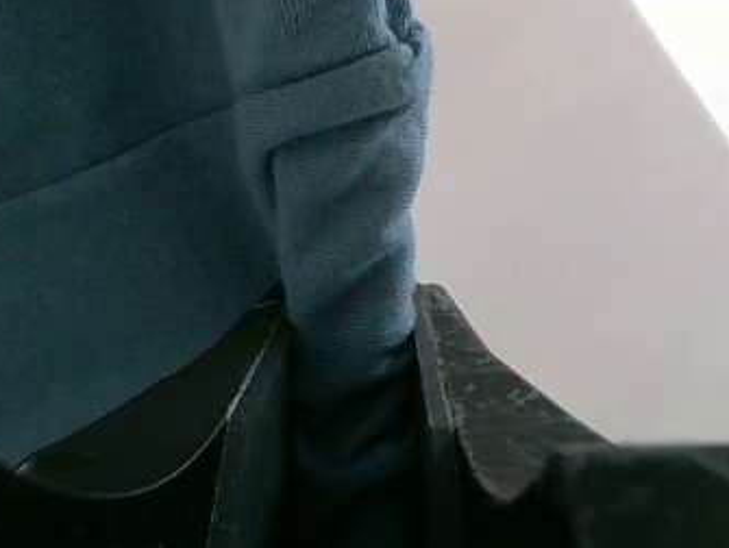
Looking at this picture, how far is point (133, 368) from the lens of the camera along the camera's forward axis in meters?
0.166

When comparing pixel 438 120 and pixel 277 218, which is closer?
pixel 277 218

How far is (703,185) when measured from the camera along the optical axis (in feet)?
2.402

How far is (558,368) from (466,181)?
193mm

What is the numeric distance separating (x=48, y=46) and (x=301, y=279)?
8.0 centimetres

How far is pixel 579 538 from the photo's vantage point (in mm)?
33

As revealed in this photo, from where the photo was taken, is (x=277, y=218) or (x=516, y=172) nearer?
(x=277, y=218)

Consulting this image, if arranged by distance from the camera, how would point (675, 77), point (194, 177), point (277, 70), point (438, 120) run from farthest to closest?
point (438, 120) > point (675, 77) > point (194, 177) > point (277, 70)

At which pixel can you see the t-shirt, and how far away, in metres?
(342,303), 0.117 metres

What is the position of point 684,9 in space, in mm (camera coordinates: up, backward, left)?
(613, -1907, -744)

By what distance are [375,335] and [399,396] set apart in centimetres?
2.4

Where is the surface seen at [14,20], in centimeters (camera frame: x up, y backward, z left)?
(4.8, -15.9, 6.6)

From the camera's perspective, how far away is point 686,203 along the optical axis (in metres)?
0.738

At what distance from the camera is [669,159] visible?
740 millimetres

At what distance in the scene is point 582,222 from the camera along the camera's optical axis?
76.9 cm

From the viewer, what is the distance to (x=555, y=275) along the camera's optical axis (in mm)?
780

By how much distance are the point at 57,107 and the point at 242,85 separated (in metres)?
0.062

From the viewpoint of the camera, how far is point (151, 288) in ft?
0.532
